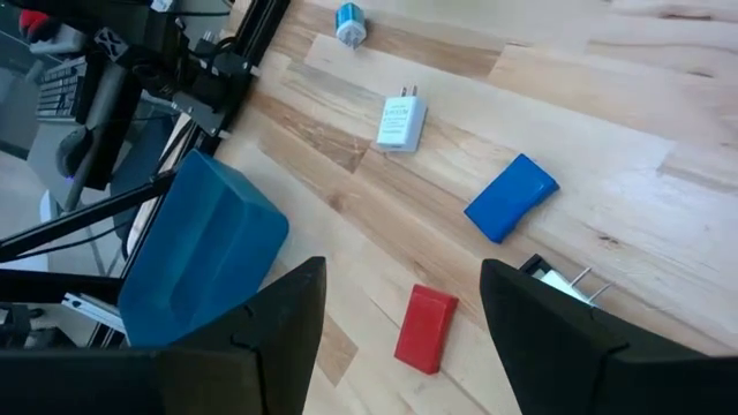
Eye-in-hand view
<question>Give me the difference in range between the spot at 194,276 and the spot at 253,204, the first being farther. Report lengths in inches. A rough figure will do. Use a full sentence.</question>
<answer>Subtracting the depth of the spot at 253,204 from that of the spot at 194,276 gives 6 inches.</answer>
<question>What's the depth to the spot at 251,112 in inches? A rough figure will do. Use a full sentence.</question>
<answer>The spot at 251,112 lies at roughly 22 inches from the camera.</answer>
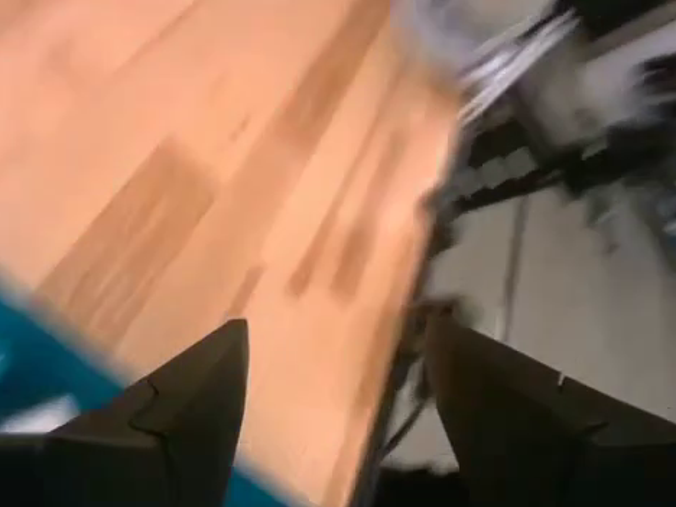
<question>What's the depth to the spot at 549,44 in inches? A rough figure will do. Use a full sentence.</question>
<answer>The spot at 549,44 lies at roughly 23 inches from the camera.</answer>
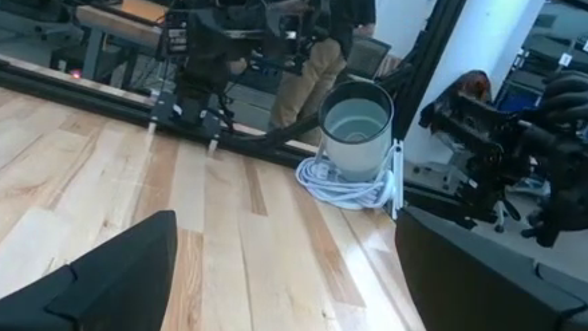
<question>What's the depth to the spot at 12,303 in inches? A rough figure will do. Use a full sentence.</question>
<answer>The spot at 12,303 lies at roughly 2 inches from the camera.</answer>
